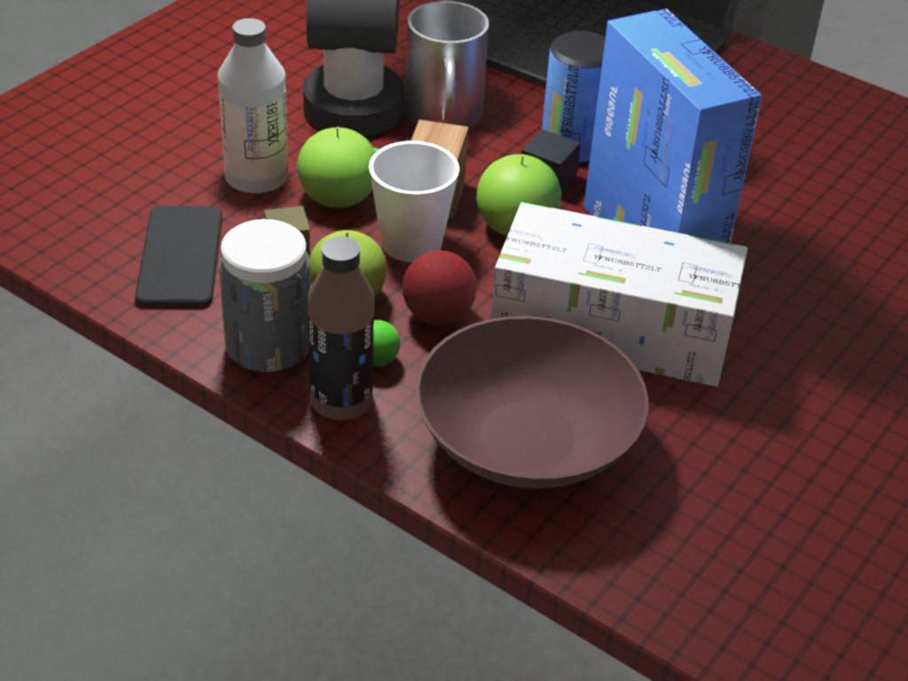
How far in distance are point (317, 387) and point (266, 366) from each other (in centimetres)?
6.6

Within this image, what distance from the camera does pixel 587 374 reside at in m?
1.281

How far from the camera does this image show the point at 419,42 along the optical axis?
1526 mm

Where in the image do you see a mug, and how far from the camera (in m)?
(446, 65), 1.512 m

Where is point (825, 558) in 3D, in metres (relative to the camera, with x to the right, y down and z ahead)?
(0.290, 0.170, 1.173)

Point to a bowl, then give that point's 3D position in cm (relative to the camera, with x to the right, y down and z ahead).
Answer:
[531, 401], at (6.6, 5.2, 128.2)

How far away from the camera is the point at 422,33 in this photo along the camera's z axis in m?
1.586

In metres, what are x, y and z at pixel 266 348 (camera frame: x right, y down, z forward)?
(-0.159, 0.007, 1.274)

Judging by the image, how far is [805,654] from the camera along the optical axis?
1103 mm

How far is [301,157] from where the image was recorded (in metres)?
1.446

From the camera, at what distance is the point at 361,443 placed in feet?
4.073

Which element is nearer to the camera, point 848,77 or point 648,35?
point 648,35

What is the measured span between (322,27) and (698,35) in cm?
47.8

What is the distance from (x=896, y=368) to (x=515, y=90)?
21.35 inches

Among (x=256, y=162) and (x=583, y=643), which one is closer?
(x=256, y=162)

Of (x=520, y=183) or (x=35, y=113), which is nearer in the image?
(x=520, y=183)

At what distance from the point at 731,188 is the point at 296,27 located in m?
0.622

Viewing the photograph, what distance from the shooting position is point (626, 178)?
1.403 m

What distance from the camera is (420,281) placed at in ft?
4.311
